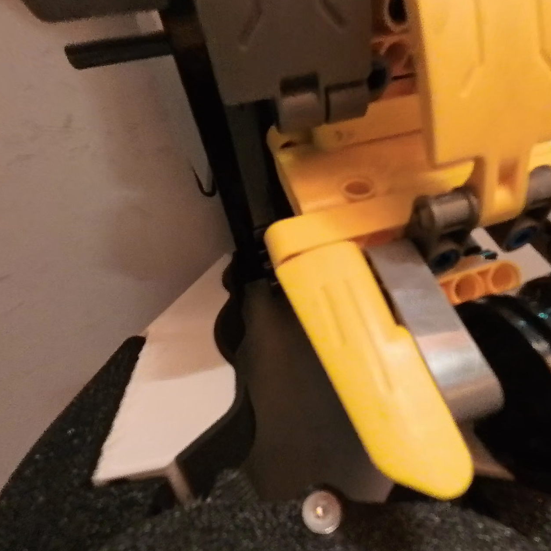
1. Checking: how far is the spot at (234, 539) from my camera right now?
Approximately 4.9 centimeters.
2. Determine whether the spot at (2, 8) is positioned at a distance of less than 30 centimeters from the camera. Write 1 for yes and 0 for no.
1
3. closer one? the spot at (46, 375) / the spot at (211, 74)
The spot at (211, 74).
